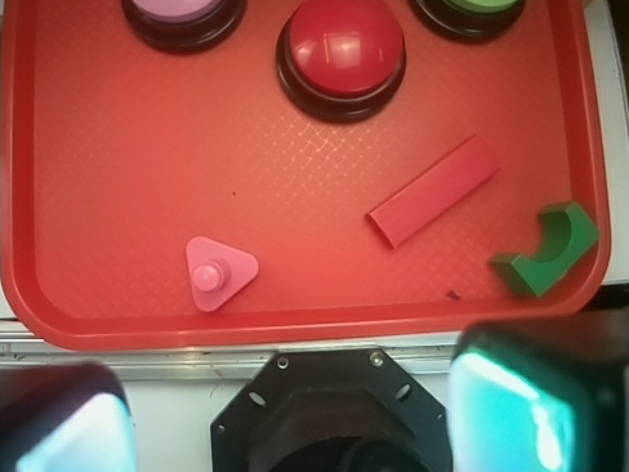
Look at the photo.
How far back from the lens is pixel <173, 378>? 0.274 meters
Is the bolt seen at <219, 272> less than 0.6 meters out from the lens? yes
How far is pixel <295, 257> from me, looking through this camera? 0.282 meters
Measure the bolt seen at <219, 272> to pixel <295, 257>, straight line. 0.051 meters
Estimate how far from the lens pixel <379, 35> is. 0.264 meters
